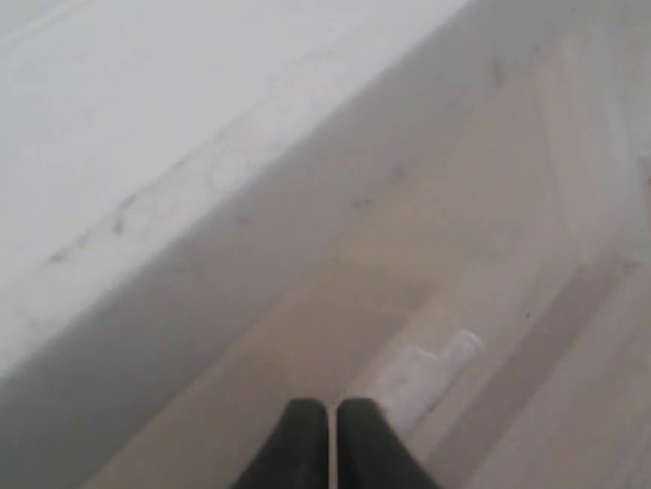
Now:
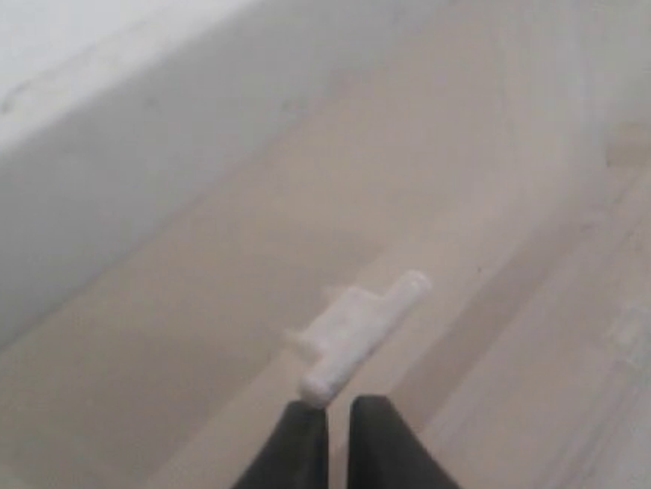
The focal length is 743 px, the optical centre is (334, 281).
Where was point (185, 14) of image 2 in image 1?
[264, 130]
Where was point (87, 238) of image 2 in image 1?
[192, 341]
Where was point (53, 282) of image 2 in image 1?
[167, 381]
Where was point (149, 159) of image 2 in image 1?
[240, 268]
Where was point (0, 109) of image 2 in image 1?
[115, 229]
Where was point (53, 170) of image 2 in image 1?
[165, 288]
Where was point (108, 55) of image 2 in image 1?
[201, 173]
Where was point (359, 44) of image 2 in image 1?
[416, 141]
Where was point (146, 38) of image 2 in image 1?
[232, 156]
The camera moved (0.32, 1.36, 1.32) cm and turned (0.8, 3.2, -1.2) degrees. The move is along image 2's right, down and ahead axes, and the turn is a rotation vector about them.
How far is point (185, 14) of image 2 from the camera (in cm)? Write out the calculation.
Same point in image 1: (264, 130)
Lens distortion: small
Corrected for the turn = (264, 130) rotated by (-0.8, -3.2, 1.2) degrees = (225, 138)
Parallax in y = 138 - 14 = 124 px
Pixels from centre = 138 - 281 = -143 px
Depth = (focal length × move down - pixels from centre × move ahead) / parallax = (743 × 1.36 - (-143) × 1.32) / 124 = (1010.48 - (-188.76)) / 124 = 1199.24 / 124 = 9.7 cm
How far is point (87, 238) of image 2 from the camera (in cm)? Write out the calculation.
Same point in image 1: (192, 341)
Lens distortion: small
Corrected for the turn = (192, 341) rotated by (-0.8, -3.2, 1.2) degrees = (147, 349)
Parallax in y = 349 - 238 = 111 px
Pixels from centre = 349 - 281 = 68 px
Depth = (focal length × move down - pixels from centre × move ahead) / parallax = (743 × 1.36 - 68 × 1.32) / 111 = (1010.48 - 89.76) / 111 = 920.72 / 111 = 8.3 cm
